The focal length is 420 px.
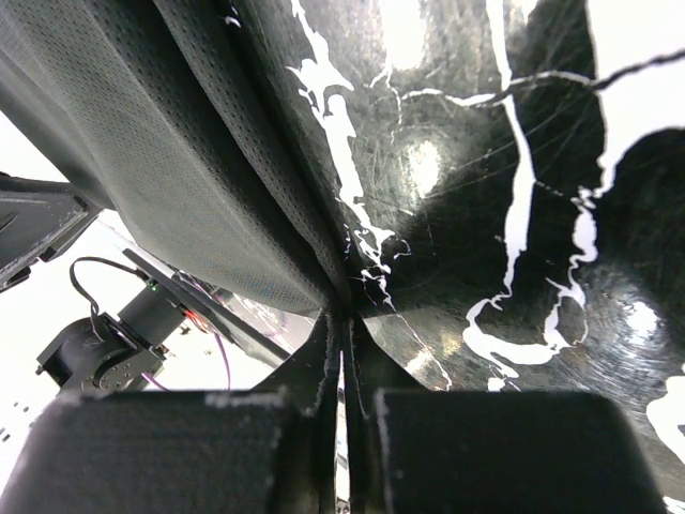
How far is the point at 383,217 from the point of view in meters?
0.090

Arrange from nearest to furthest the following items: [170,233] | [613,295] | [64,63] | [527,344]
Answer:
1. [613,295]
2. [527,344]
3. [64,63]
4. [170,233]

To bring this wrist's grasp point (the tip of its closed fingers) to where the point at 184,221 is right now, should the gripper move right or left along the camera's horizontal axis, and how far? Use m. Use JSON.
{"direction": "left", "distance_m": 0.059}

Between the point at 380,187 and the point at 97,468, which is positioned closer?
the point at 97,468

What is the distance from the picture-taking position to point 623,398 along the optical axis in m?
0.082

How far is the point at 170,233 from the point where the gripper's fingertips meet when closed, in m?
0.085

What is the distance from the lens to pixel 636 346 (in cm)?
6.9

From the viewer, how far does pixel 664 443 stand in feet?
0.278

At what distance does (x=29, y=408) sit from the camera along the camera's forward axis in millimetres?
431

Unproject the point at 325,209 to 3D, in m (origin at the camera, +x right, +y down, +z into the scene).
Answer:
(-0.005, -0.013, 0.104)

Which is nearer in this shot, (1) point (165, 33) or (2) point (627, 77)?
(2) point (627, 77)

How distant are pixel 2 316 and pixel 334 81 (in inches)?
32.42

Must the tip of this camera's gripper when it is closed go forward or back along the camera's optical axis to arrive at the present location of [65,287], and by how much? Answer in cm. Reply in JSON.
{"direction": "forward", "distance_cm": 56.8}

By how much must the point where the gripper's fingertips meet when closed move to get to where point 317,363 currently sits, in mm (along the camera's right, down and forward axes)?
(-5, 3, -56)

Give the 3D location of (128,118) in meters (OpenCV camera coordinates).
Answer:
(-0.062, -0.041, 0.118)

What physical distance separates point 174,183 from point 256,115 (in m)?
0.060

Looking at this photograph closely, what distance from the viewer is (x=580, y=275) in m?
0.065

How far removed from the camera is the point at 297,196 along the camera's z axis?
0.101m

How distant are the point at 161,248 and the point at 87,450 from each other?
0.615 feet

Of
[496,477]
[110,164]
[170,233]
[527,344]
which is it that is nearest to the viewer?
[496,477]

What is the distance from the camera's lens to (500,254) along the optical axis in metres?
0.074

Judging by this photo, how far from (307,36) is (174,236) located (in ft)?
0.439

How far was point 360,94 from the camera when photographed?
0.067 m

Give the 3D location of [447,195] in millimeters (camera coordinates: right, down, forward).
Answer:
(17, -11, 71)

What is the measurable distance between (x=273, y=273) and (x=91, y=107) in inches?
2.93

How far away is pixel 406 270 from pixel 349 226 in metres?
0.017

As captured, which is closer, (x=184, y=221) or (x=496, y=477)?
(x=496, y=477)
